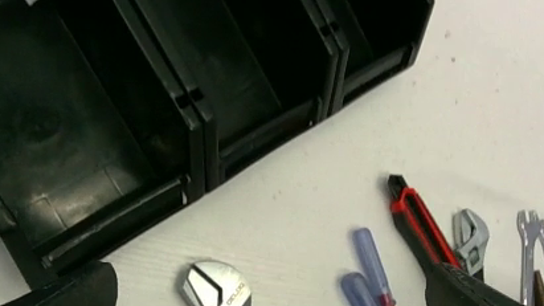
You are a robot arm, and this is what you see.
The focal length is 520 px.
How far is it from the fingertips to the black tray at pixel (x=11, y=36)? [cm] Answer in JSON. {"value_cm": 27.0}
How far does the TCP still need to travel forward to reach the level of the screwdriver at pixel (x=355, y=285)? [cm] Answer in JSON. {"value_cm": 13.7}
how much do we shift the wrist sideways to center the fingers on the screwdriver at pixel (x=355, y=285)
[cm] Answer in JSON. Use signs: + is right. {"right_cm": 5.8}
